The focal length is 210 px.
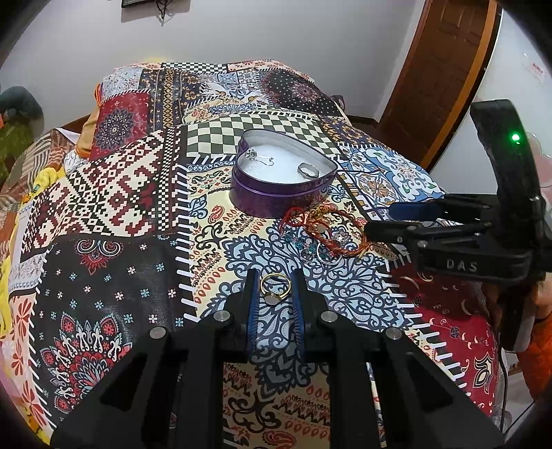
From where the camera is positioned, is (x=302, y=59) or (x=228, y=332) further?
(x=302, y=59)

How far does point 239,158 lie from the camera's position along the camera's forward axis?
6.47 inches

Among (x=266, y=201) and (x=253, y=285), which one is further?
(x=266, y=201)

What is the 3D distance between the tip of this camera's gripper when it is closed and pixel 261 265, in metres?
0.01

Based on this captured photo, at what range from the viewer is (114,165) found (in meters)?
0.17

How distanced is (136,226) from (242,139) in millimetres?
125

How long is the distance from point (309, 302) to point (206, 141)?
0.20 meters

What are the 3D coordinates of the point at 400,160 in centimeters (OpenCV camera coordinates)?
(21.1, -10.6, 30.8)

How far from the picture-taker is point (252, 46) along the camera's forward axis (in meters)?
1.01

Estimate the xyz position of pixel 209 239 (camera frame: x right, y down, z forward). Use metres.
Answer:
(-0.049, 0.012, 0.151)

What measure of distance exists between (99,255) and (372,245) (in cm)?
22.2

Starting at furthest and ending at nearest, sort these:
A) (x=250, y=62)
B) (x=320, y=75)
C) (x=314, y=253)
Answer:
(x=320, y=75) → (x=250, y=62) → (x=314, y=253)

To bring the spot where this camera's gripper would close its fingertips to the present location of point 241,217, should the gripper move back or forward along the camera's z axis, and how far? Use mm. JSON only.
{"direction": "forward", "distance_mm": 36}

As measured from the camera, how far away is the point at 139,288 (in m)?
0.12

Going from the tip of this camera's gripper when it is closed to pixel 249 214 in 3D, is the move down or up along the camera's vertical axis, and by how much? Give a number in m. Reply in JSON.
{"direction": "up", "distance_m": 0.041}

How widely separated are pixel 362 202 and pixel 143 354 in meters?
0.22

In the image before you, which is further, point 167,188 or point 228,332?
point 167,188

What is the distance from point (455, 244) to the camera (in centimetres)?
9.5

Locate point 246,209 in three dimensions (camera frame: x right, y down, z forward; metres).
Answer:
(-0.024, -0.010, 0.167)

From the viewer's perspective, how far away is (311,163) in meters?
0.21

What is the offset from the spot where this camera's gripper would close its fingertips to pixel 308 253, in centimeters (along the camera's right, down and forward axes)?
(2.4, -1.2, 2.4)

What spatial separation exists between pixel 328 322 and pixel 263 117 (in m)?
0.28

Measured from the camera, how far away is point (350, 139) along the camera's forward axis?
1.077 feet

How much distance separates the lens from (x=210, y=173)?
0.20 m

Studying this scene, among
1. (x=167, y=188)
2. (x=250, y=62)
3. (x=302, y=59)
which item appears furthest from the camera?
(x=302, y=59)

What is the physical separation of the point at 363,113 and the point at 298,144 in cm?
210.1

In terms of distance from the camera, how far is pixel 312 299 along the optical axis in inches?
3.66
